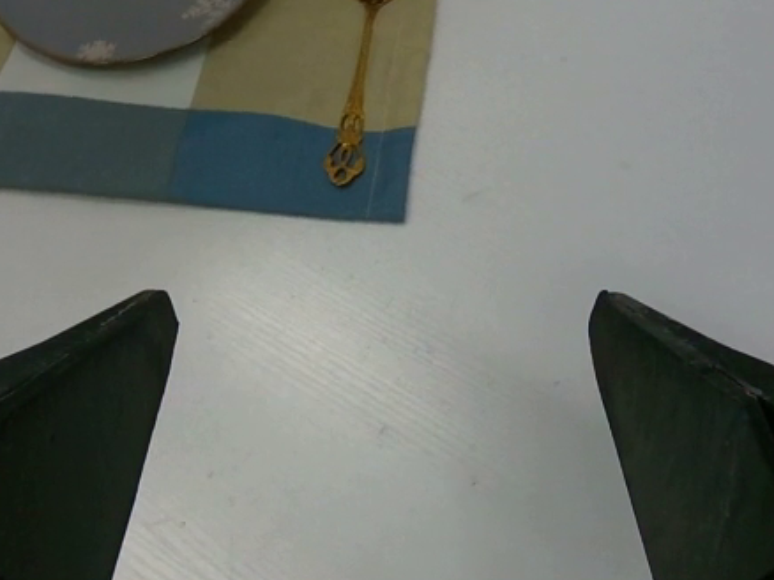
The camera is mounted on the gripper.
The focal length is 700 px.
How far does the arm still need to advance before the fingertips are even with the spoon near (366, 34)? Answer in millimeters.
311 mm

